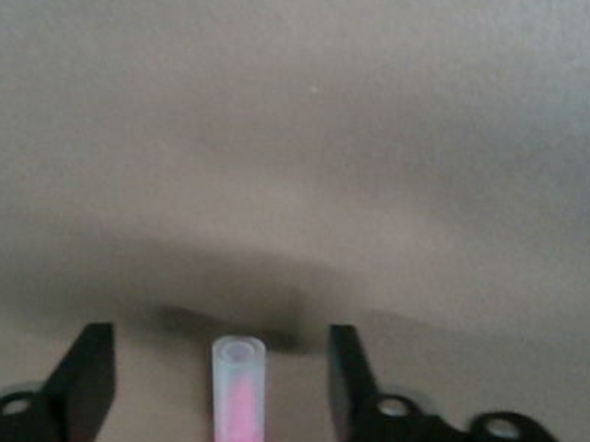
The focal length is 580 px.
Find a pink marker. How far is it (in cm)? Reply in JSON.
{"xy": [238, 356], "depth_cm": 16.5}
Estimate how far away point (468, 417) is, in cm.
17.3
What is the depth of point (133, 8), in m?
0.149
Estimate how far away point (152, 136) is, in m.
0.158
